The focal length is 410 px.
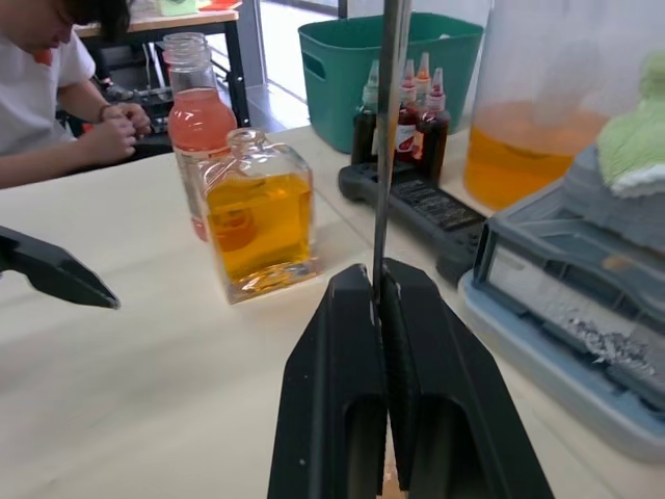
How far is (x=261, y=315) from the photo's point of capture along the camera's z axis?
1.142ft

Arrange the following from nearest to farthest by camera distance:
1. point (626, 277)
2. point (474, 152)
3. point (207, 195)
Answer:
point (626, 277)
point (207, 195)
point (474, 152)

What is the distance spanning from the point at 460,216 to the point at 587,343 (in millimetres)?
183

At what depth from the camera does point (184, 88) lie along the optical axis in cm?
34.5

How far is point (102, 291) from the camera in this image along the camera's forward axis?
0.692ft

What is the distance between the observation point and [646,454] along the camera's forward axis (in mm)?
247

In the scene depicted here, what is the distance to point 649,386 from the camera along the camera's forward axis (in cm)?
24.7

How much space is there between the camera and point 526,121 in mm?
406

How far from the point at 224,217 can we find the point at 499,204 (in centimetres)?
32.1

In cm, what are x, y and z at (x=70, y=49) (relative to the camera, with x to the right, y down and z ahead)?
(-63.9, -47.9, 96.8)

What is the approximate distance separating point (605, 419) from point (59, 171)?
95.5cm

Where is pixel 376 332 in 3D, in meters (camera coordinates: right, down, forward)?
(0.007, 0.014, 0.068)

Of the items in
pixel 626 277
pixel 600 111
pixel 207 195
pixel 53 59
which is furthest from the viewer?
pixel 53 59

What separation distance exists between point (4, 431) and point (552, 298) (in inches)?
14.86

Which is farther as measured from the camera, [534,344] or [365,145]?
[365,145]

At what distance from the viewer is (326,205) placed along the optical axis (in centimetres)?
48.5

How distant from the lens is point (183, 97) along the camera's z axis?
350 millimetres

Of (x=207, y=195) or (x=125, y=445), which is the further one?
(x=207, y=195)

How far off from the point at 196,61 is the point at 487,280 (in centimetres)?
29.6

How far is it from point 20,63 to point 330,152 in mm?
756

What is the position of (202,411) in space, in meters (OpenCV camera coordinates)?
(-0.091, 0.113, 0.278)

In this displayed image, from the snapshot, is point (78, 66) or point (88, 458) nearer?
point (88, 458)

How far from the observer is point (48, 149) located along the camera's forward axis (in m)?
0.813
